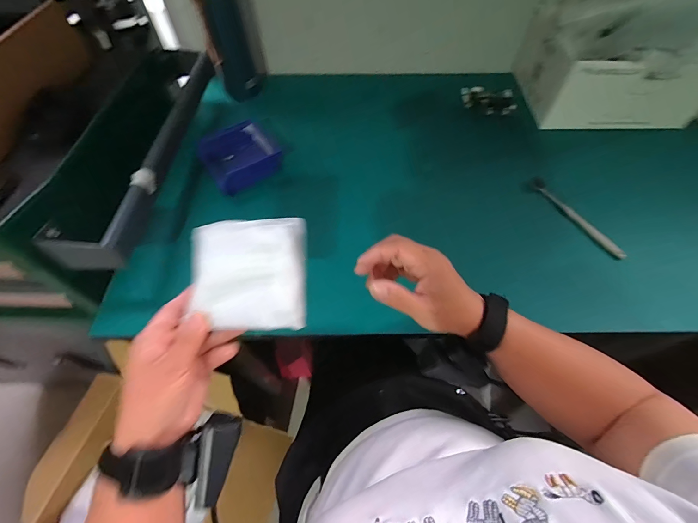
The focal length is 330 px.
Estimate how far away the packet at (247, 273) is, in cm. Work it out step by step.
Edge pixels: (192, 273), (305, 273)
Real size across the line of sight ≈ 10.1 cm
Size in the image = 305 - 192 = 113 px
Distance from the camera = focal length * real size / size in the image = 330 * 10.1 / 113 = 29.5 cm
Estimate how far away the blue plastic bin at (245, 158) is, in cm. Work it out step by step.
Edge pixels: (210, 175), (275, 140)
Real size across the line of sight ≈ 12.2 cm
Size in the image = sqrt((275 - 210)^2 + (175 - 140)^2) = 74 px
Distance from the camera = focal length * real size / size in the image = 330 * 12.2 / 74 = 54.4 cm
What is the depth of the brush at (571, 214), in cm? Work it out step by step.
Edge pixels: (531, 180), (624, 259)
Real size across the line of sight ≈ 18.5 cm
Size in the image = sqrt((624 - 531)^2 + (259 - 180)^2) = 122 px
Distance from the camera = focal length * real size / size in the image = 330 * 18.5 / 122 = 50.0 cm
